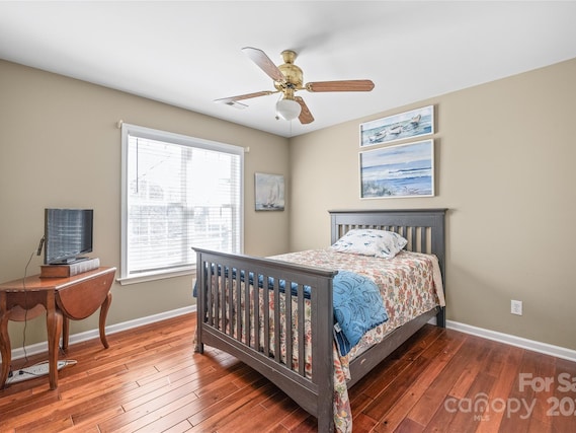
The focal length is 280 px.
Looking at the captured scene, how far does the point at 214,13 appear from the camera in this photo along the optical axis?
1.75 metres

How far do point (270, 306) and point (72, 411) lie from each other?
129cm

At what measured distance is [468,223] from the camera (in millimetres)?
2649

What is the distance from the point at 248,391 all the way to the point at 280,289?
0.72 m

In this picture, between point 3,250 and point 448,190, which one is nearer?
point 3,250

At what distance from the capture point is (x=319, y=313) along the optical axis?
58.6 inches

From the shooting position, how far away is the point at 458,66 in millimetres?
2284

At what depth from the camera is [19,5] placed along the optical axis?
5.69 feet

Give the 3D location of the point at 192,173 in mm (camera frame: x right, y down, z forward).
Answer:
(-1111, -502, 3406)

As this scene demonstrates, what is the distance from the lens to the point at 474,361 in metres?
2.14

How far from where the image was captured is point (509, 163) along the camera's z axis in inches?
95.0

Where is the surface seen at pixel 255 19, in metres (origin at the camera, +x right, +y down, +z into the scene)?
(-0.20, -1.23, 1.79)

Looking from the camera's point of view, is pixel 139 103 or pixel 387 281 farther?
pixel 139 103

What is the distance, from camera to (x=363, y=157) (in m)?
3.41

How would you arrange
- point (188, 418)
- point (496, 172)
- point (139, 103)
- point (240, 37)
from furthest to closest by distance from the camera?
1. point (139, 103)
2. point (496, 172)
3. point (240, 37)
4. point (188, 418)

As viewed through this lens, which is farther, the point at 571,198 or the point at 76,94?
the point at 76,94

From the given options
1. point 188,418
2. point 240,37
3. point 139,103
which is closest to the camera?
point 188,418

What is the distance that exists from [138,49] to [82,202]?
4.70 ft

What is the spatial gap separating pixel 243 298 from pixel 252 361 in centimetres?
41

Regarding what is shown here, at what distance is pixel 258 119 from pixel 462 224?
2.61 meters

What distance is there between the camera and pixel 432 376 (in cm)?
196

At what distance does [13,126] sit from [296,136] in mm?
3094

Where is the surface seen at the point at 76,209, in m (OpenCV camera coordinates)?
(-1.81, -0.06, 2.53)
